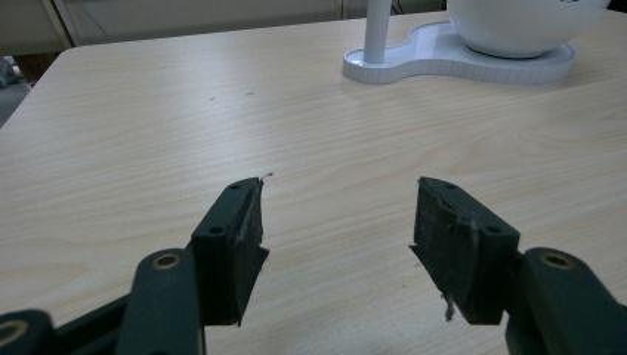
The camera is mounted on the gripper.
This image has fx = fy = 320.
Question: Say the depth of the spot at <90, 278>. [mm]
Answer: About 138 millimeters.

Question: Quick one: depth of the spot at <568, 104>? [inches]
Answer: The depth is 10.6 inches.

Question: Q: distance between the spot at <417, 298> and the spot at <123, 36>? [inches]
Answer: It comes to 59.8 inches.

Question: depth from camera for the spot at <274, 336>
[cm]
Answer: Roughly 12.0 centimeters from the viewpoint.

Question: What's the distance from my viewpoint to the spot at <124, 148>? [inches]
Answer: I'd say 8.5 inches.

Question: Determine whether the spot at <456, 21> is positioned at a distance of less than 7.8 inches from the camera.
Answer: no

